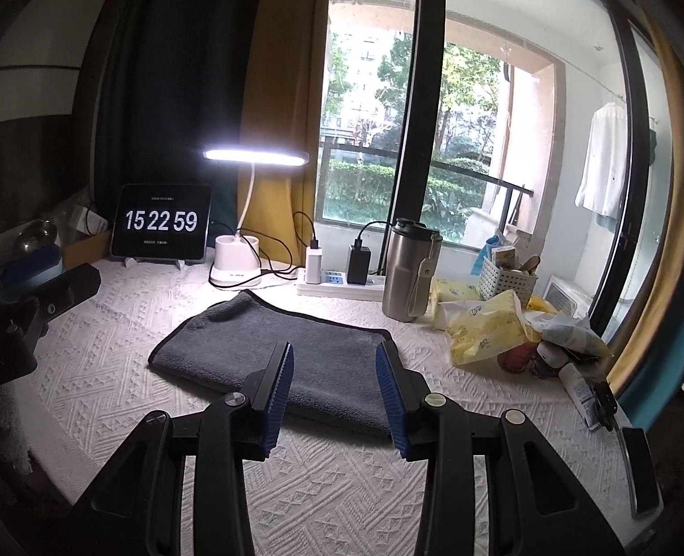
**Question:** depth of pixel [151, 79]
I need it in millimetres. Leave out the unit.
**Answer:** 420

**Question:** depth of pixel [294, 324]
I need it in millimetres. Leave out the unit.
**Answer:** 402

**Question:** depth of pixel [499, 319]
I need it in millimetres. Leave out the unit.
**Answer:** 316

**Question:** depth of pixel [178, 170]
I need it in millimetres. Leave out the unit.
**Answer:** 542

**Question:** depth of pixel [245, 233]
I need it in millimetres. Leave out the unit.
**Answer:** 563

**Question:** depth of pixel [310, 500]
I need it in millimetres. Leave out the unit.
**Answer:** 172

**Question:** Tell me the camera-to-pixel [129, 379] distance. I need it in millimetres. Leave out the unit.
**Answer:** 237

